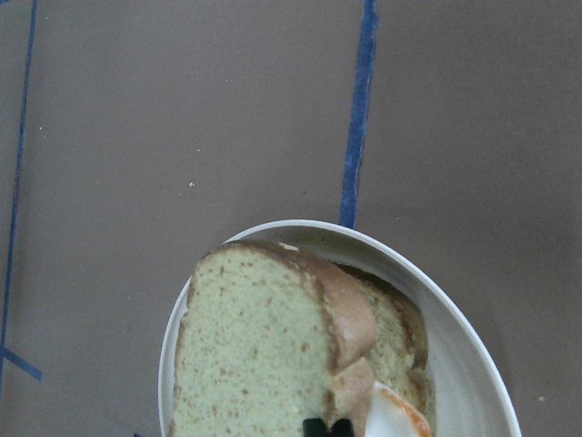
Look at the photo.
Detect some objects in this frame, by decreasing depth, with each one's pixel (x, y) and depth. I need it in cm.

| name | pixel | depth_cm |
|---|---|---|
| blue tape | [369, 20] | 22.3 |
| white bowl | [472, 398] | 18.2 |
| bread slice | [397, 359] | 17.8 |
| bread slice | [273, 338] | 15.6 |

